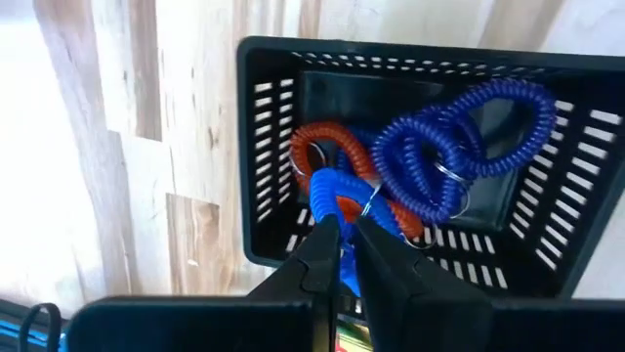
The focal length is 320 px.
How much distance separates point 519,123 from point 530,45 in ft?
0.13

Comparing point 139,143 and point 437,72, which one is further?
point 139,143

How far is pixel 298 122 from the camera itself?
19.0 cm

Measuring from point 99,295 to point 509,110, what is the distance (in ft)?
1.21

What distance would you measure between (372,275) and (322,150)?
0.12 m

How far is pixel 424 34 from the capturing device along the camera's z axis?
0.16 m

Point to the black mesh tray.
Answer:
(265, 147)

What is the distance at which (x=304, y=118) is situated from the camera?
0.624 ft

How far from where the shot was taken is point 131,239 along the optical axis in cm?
26.3

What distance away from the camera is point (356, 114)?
18.3 centimetres

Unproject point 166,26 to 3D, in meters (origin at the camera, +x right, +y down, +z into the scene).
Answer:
(-0.089, -0.091, 0.189)

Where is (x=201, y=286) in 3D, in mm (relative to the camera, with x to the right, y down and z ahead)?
(-95, 90, 266)

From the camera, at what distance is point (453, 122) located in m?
0.16

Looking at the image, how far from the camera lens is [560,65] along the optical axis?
0.11 metres

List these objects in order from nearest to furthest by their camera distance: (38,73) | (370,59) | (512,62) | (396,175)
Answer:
(512,62) → (370,59) → (396,175) → (38,73)

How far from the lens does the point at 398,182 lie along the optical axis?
160 millimetres

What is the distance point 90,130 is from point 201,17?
4.89 inches

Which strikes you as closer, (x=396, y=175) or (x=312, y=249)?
(x=312, y=249)
